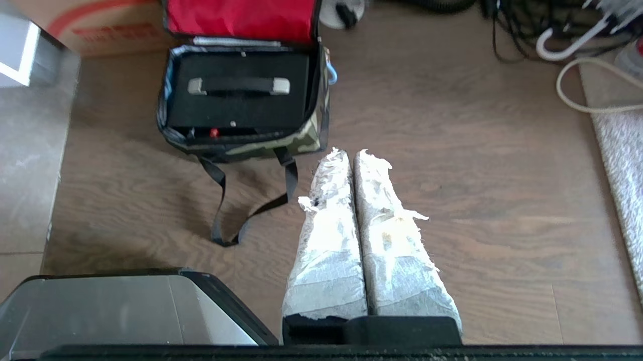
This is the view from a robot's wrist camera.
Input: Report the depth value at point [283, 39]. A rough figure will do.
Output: 61 centimetres.
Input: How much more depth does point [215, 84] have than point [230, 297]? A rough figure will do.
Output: 15 centimetres.
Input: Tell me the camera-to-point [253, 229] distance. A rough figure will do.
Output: 68 centimetres.
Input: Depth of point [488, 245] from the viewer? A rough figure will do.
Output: 63 centimetres.
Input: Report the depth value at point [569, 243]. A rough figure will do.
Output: 62 centimetres.
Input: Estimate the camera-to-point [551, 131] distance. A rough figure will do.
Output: 67 centimetres.
